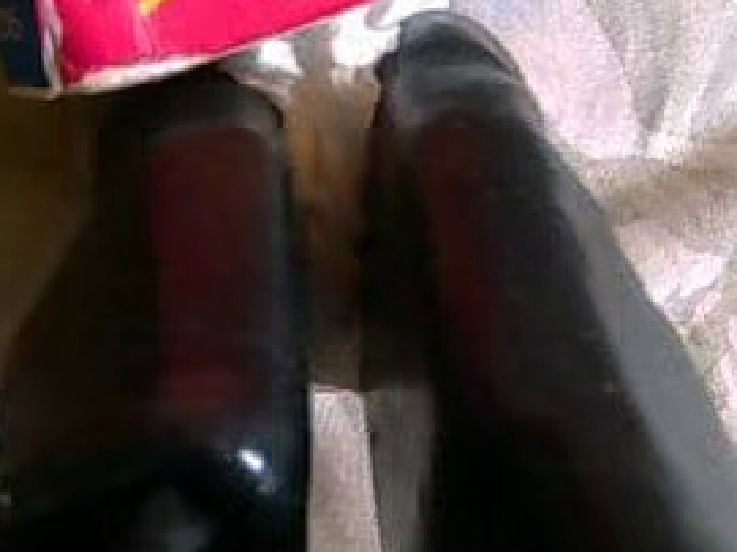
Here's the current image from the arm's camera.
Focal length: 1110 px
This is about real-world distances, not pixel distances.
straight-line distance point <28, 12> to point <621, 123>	7 cm
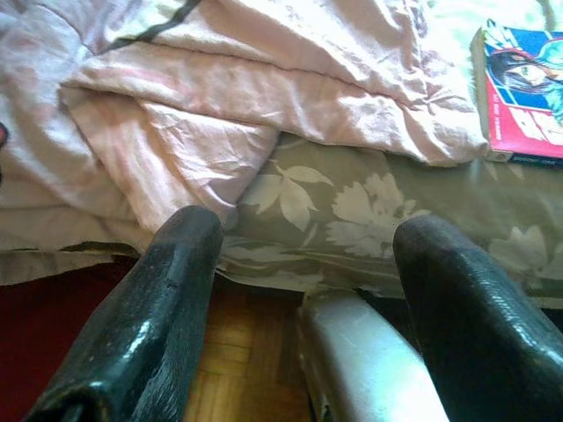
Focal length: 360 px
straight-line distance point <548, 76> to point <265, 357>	57 cm
